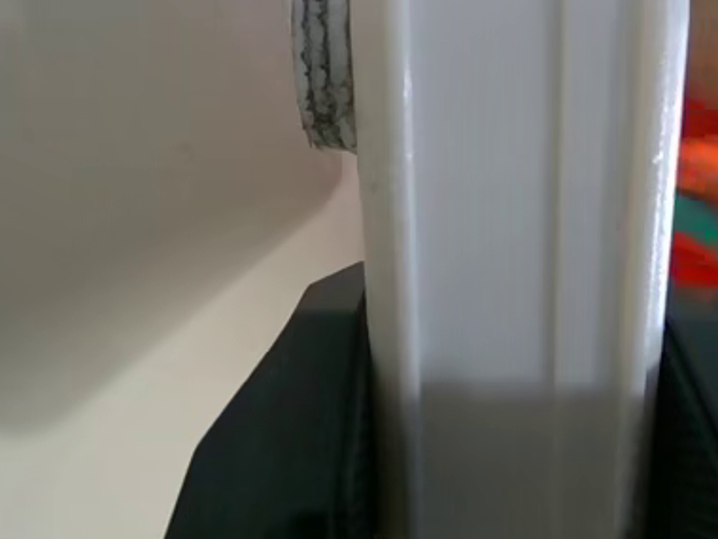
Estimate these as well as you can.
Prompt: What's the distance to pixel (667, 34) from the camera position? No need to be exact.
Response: About 6 cm.

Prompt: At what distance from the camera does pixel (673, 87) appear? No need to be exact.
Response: About 6 cm.

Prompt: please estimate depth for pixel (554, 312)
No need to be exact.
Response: About 6 cm.

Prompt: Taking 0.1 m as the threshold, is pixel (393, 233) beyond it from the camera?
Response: No.

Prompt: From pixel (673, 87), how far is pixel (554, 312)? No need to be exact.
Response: About 2 cm.

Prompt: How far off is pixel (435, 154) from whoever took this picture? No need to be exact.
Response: About 6 cm.

